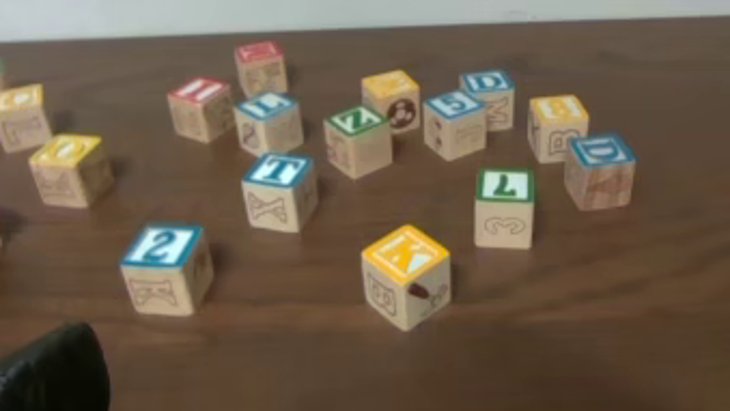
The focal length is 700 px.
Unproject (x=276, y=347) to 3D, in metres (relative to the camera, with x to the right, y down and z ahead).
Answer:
(-0.038, 0.062, 0.325)

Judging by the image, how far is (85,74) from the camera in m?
0.57

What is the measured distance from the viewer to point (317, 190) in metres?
0.42

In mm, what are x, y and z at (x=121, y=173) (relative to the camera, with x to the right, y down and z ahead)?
(-148, -21, 450)

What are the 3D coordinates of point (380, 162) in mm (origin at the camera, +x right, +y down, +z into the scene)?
(10, -27, 427)

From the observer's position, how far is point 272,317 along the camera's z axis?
34.0 centimetres

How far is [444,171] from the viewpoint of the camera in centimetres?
42.0

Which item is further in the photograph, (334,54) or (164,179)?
(334,54)

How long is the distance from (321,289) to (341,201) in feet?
0.23

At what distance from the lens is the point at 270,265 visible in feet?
1.21

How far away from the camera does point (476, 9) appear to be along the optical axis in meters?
0.59

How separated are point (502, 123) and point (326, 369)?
21.0 cm

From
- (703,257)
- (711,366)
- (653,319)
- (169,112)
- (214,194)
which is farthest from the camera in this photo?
(169,112)

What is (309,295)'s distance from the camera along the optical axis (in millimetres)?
349

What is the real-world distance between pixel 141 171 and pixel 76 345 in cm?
37.3

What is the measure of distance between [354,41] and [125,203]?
0.806 feet

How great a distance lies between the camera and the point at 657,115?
1.474 feet

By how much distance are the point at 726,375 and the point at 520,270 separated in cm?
10.4

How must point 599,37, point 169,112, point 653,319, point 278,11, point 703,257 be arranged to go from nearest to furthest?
point 653,319, point 703,257, point 169,112, point 599,37, point 278,11

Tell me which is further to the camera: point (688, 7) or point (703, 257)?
point (688, 7)

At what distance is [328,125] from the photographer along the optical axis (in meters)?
0.42

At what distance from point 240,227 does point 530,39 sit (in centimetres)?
30.0

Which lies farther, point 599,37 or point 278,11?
point 278,11
